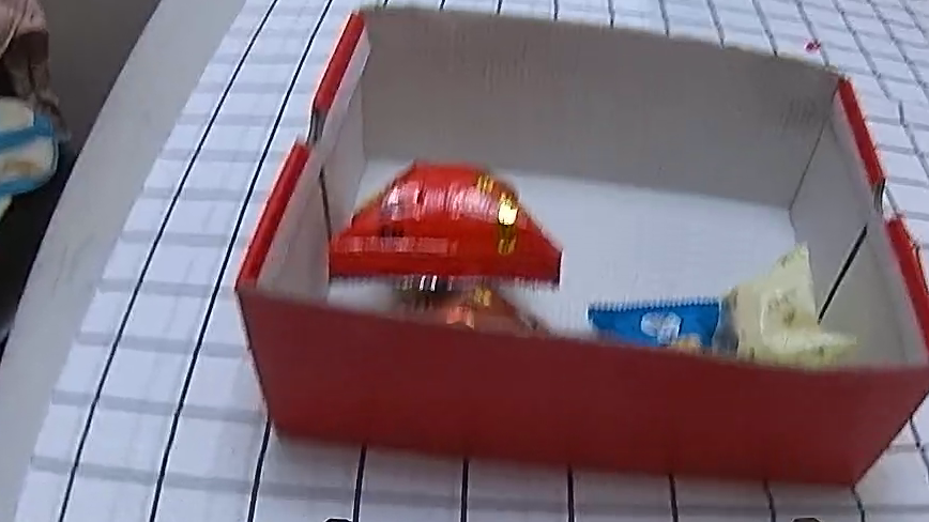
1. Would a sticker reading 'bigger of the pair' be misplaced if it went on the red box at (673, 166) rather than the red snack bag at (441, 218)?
no
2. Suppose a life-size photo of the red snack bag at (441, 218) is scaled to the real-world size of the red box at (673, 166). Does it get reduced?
no
